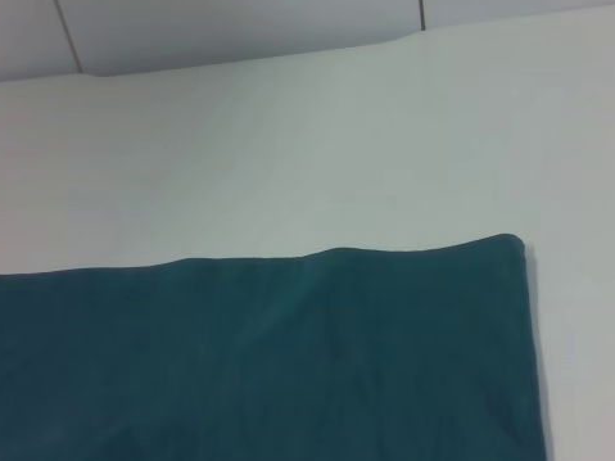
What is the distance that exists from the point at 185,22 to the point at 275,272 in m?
0.435

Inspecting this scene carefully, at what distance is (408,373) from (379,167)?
225 millimetres

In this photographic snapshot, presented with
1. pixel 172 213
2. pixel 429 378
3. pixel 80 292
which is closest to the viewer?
pixel 429 378

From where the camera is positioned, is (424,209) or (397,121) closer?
(424,209)

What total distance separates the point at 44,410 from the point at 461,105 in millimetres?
396

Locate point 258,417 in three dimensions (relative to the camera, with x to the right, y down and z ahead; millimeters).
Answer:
(-23, 90, 372)

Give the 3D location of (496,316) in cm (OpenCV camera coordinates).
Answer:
(9.8, 4.5, 40.1)

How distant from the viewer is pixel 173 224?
55.8 cm

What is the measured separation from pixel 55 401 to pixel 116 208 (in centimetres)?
21.1

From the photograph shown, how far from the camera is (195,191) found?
59.3 centimetres

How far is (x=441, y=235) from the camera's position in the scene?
47.8cm

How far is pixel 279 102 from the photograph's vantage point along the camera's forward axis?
28.21 inches

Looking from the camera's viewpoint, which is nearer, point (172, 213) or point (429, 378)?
point (429, 378)

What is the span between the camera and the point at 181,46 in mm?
836

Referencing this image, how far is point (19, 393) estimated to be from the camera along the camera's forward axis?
1.394 feet

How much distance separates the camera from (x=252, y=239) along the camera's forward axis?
1.697 ft

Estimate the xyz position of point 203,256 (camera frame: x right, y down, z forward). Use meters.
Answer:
(-0.068, 0.017, 0.512)

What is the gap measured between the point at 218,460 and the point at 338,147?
0.317 m

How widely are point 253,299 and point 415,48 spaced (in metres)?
0.401

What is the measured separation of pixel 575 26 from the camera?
73.3 cm

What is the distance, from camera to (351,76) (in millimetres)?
736

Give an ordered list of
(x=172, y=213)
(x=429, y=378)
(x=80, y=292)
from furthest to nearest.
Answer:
1. (x=172, y=213)
2. (x=80, y=292)
3. (x=429, y=378)
